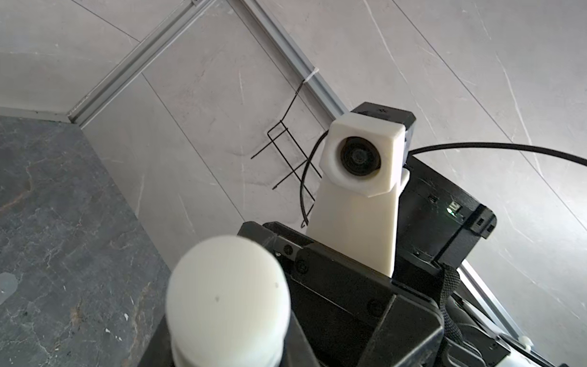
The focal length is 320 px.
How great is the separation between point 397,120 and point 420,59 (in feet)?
1.933

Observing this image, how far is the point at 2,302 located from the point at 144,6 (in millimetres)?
515

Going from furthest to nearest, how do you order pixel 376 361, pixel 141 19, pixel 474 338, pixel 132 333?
pixel 141 19 → pixel 132 333 → pixel 474 338 → pixel 376 361

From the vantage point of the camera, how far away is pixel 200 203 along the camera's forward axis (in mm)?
721

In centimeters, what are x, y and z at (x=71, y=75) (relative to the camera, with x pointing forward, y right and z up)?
(56.4, -45.0, 20.3)

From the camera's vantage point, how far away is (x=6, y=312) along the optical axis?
0.326 meters

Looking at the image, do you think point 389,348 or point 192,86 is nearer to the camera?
point 389,348

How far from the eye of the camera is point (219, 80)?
69.1 cm

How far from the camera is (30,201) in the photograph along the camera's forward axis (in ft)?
1.410

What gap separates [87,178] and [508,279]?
0.833 meters

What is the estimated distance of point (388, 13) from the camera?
2.215 feet

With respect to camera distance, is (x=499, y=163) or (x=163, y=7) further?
(x=499, y=163)

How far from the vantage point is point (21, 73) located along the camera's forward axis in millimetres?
463

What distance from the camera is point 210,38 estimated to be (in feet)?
2.234

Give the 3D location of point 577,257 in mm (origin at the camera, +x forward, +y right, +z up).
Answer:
(717, 496, -117)

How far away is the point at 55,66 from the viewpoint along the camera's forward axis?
510 millimetres

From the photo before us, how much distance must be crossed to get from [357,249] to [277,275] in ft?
0.423
